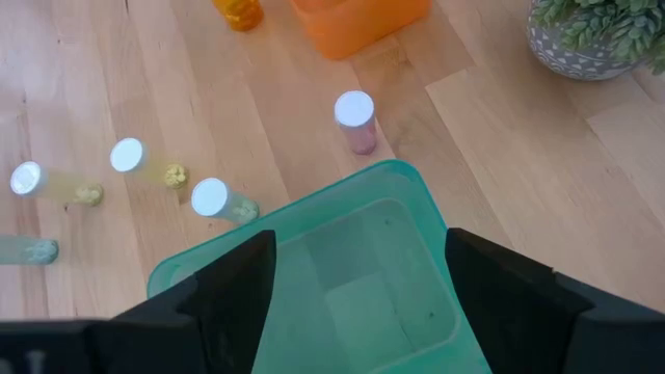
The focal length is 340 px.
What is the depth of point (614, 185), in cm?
24.1
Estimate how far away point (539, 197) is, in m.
0.248
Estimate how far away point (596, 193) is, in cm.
24.2
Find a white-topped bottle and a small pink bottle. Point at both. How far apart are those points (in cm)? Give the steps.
White-topped bottle: pixel (218, 203), depth ≈ 22.2 cm
Small pink bottle: pixel (354, 105), depth ≈ 22.4 cm
Difference in the image plane ≈ 11.1 cm
Depth difference = 22.4 - 22.2 = 0.2 cm
Straight-line distance = √(difference in the image plane² + depth difference²) = √(11.1² + 0.2²) = 11.1 cm
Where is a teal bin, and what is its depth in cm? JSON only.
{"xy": [366, 316], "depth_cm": 24.8}
